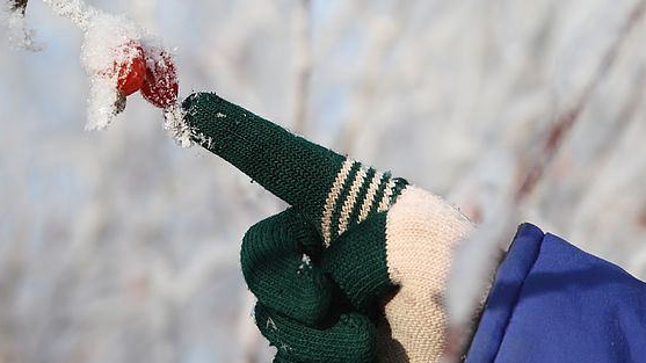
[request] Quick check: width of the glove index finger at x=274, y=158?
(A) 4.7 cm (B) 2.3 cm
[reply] (B)
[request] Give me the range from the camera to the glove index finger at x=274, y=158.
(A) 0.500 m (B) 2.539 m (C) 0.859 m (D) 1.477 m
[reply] (A)
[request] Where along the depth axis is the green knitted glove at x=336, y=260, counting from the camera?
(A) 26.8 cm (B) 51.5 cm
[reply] (B)
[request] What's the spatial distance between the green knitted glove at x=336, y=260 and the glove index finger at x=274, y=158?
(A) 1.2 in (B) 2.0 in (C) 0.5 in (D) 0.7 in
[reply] (B)
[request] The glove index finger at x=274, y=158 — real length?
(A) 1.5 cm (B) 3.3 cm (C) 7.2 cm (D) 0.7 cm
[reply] (C)
